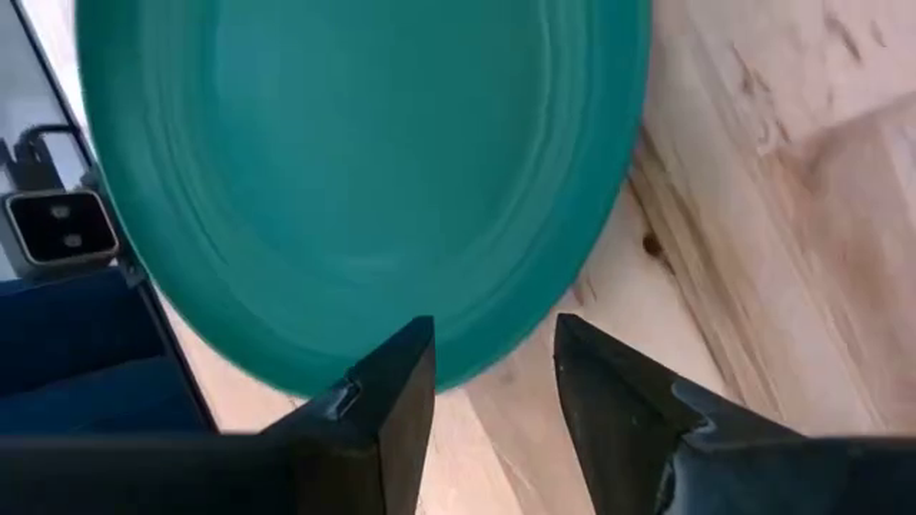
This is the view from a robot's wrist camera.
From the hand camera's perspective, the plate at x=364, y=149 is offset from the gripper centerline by 2.9 centimetres up.
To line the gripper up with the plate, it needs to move 4.9 centimetres left.
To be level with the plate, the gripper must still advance 9.9 centimetres.
